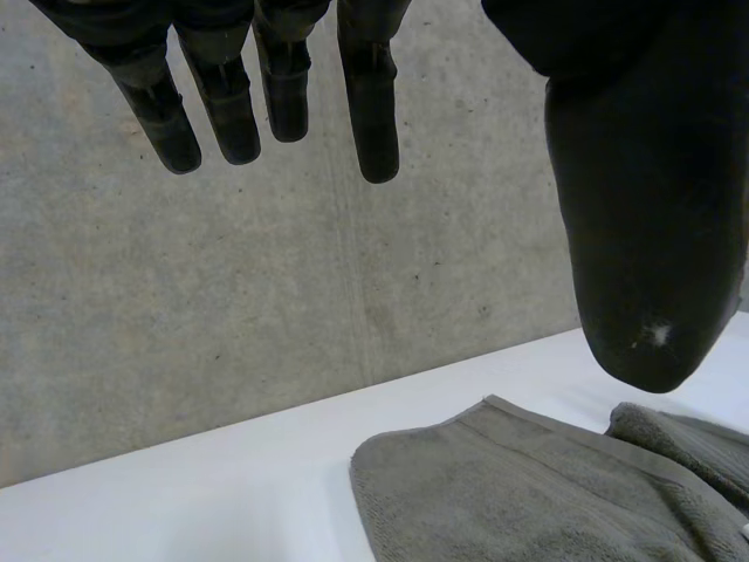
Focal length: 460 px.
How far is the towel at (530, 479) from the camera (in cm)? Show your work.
Actual size ≈ 32.5 cm
Opposite edges: (351, 479), (700, 479)
Size in pixels = 700 - 351 = 349 px
Depth = focal length * actual size / size in pixels = 460 * 32.5 / 349 = 42.8 cm
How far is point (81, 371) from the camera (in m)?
0.578
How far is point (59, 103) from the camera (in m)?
0.529
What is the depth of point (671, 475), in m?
0.406
